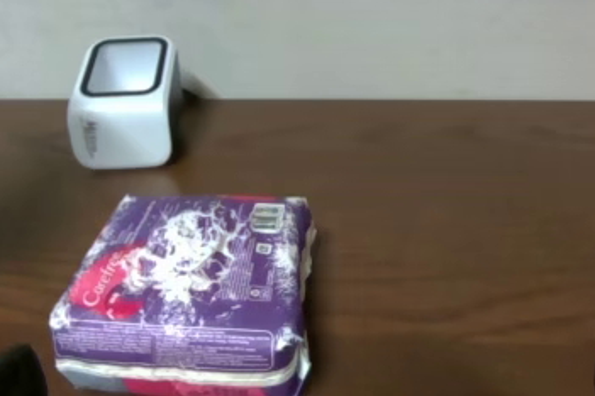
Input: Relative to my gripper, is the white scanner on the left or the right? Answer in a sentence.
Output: For alignment with the white scanner, the direction of travel is left.
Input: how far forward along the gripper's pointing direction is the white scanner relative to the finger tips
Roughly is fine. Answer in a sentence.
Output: The forward offset of the white scanner from the gripper's fingertips along the tool axis is 381 mm.
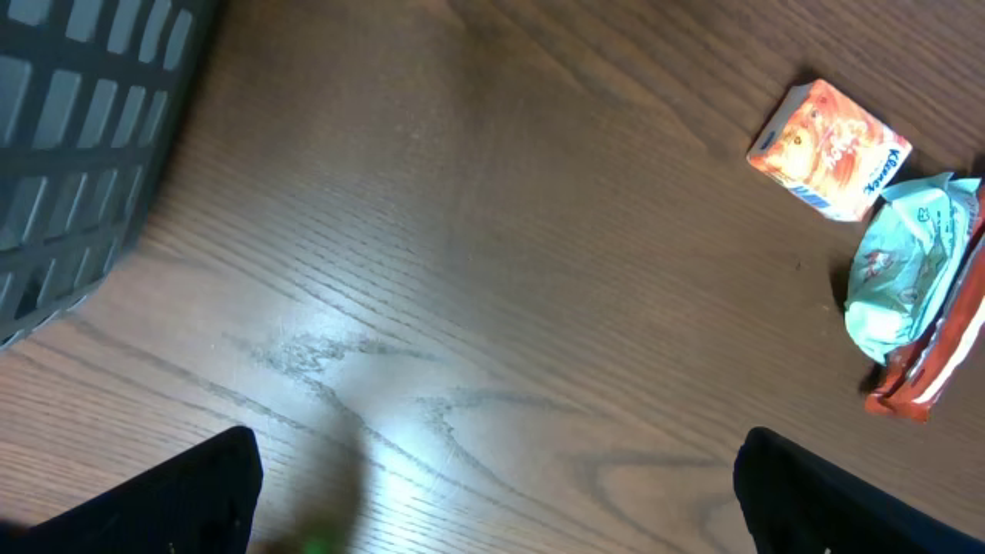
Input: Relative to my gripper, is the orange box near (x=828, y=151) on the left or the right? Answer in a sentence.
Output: For alignment with the orange box, the direction of travel is right.
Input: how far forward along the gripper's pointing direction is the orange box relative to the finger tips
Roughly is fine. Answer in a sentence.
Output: The forward offset of the orange box from the gripper's fingertips along the tool axis is 216 mm.
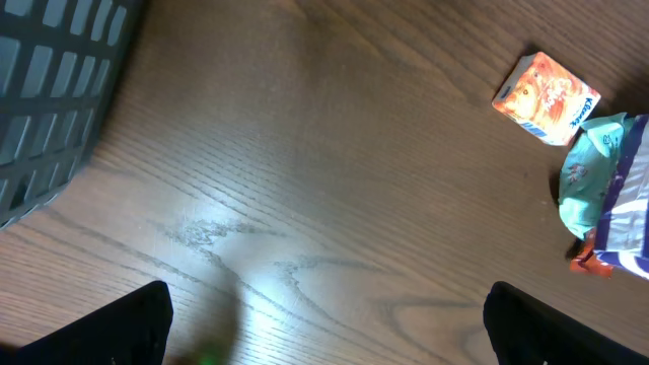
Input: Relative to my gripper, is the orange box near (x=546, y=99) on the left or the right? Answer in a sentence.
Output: For alignment with the orange box, the direction of travel is right.
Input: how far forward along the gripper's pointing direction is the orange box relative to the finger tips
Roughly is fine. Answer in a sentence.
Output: The forward offset of the orange box from the gripper's fingertips along the tool axis is 216 mm.
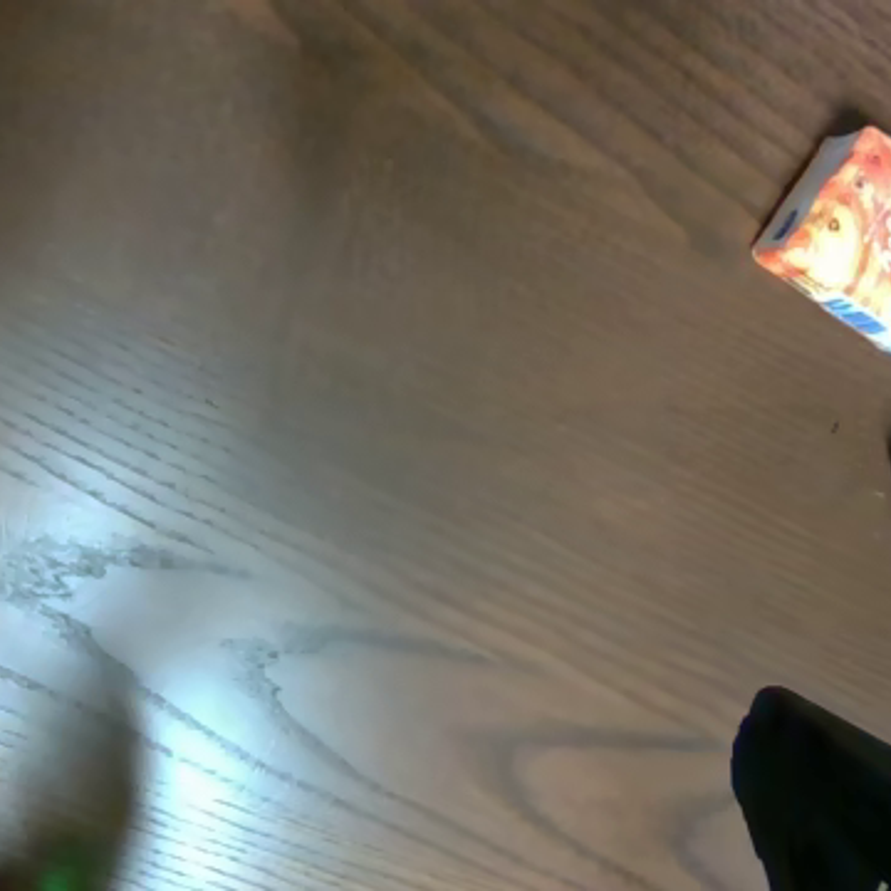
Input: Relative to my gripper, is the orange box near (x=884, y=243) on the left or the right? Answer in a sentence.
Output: For alignment with the orange box, the direction of travel is right.
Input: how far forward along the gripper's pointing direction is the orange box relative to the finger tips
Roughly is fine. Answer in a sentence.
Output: The forward offset of the orange box from the gripper's fingertips along the tool axis is 216 mm.
